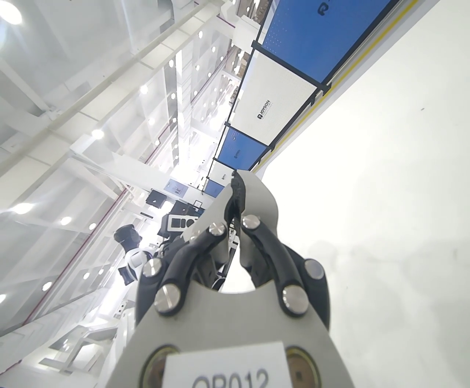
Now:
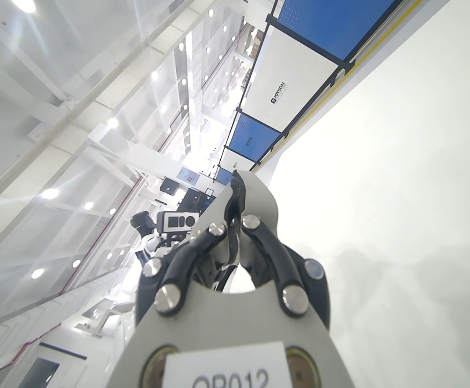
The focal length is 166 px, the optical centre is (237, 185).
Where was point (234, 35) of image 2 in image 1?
[222, 56]
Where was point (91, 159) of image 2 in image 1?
[72, 171]
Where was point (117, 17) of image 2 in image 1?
[107, 33]
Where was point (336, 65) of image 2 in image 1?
[315, 87]
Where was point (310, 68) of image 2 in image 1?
[293, 88]
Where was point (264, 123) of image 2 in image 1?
[252, 137]
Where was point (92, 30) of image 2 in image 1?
[81, 44]
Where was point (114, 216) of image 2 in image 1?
[93, 232]
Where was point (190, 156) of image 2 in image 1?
[178, 168]
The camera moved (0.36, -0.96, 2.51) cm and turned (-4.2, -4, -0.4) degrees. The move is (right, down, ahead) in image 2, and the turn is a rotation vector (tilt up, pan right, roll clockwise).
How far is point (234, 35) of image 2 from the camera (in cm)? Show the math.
In image 1: (222, 56)
Lens distortion: small
Corrected for the turn = (222, 56) rotated by (4.2, 4, 0.4) degrees = (234, 36)
Shift in y = 36 - 35 = 1 px, too small to triangulate
Estimated depth ≈ 844.2 cm
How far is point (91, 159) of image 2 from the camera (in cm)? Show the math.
In image 1: (72, 171)
Lens distortion: too large to triangulate
Estimated depth ≈ 612.0 cm
